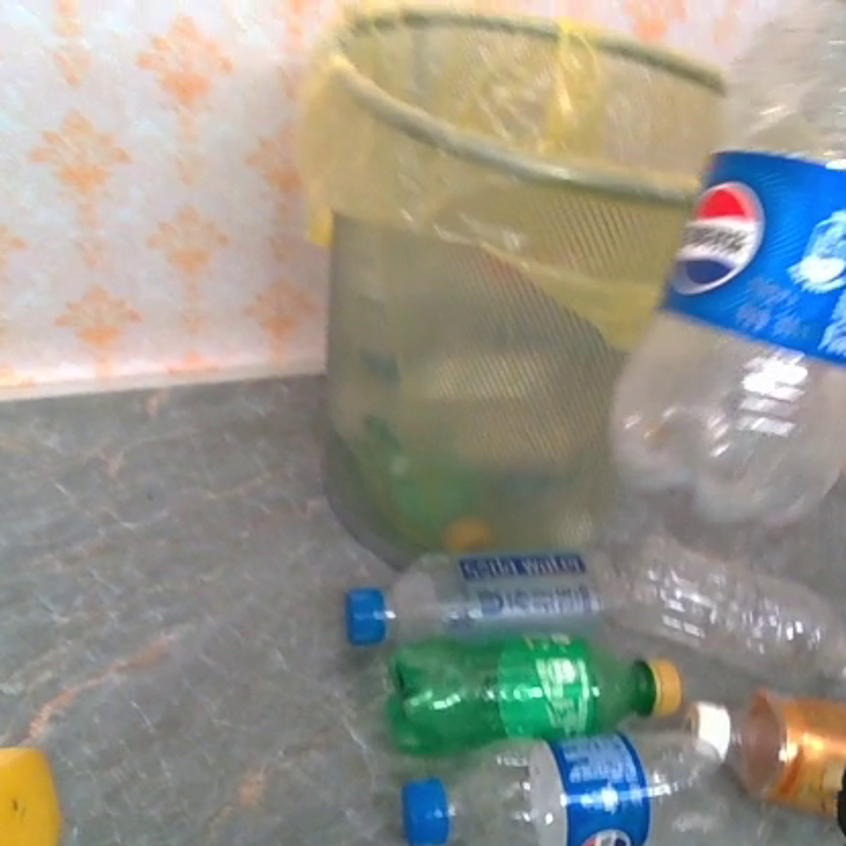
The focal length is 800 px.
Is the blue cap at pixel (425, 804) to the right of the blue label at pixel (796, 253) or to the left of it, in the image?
left
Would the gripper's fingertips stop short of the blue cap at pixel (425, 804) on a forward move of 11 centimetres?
Yes.
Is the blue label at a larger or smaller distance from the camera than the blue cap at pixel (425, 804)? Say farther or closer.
closer
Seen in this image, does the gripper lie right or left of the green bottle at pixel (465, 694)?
left
